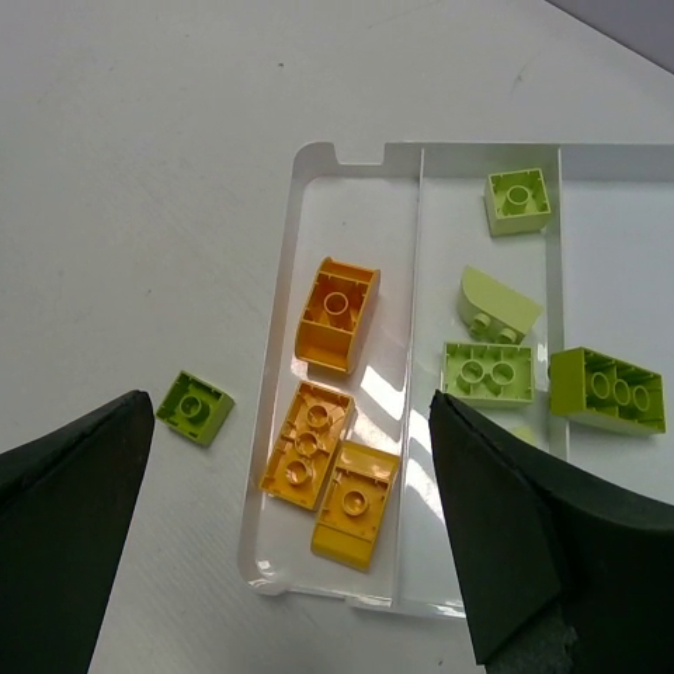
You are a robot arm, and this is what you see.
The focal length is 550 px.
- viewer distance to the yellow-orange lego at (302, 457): 11.9 inches.
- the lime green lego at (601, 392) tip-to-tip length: 2.4 inches.
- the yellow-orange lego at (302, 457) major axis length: 2.5 inches.
